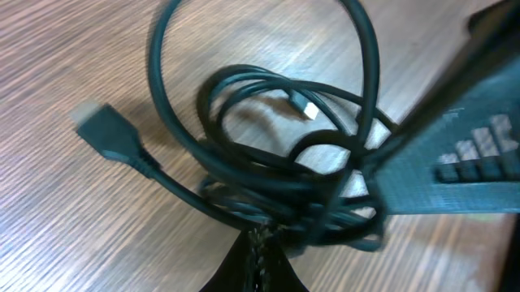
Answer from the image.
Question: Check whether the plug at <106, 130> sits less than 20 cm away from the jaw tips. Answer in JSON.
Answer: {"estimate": true}

